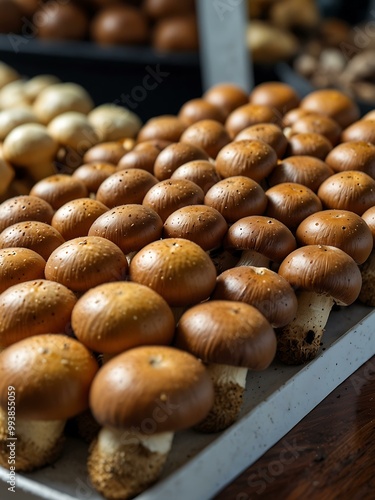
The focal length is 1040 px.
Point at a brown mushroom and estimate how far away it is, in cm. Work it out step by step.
Location: (315, 297)
Edge pixels: (291, 363), (332, 246)
Size in the image = √((332 − 291)² + (363 − 246)²) = 124 px
Physical size ≈ 6.0 cm
Distance from the camera = focal length × physical size / size in the image = 1040 × 6.0 / 124 = 50.3 cm
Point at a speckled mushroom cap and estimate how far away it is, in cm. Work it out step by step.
Location: (152, 389)
Edge pixels: (90, 393), (212, 386)
Size in the image = √((212 − 90)² + (393 − 386)²) = 122 px
Physical size ≈ 4.9 cm
Distance from the camera = focal length × physical size / size in the image = 1040 × 4.9 / 122 = 41.8 cm
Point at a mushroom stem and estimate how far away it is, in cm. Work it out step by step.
Location: (304, 329)
Edge pixels: (287, 363), (322, 294)
Size in the image = √((322 − 287)² + (363 − 294)²) = 77 px
Physical size ≈ 3.8 cm
Distance from the camera = focal length × physical size / size in the image = 1040 × 3.8 / 77 = 51.3 cm
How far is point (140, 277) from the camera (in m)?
0.475
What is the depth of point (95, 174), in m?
0.604
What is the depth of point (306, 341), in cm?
50.7
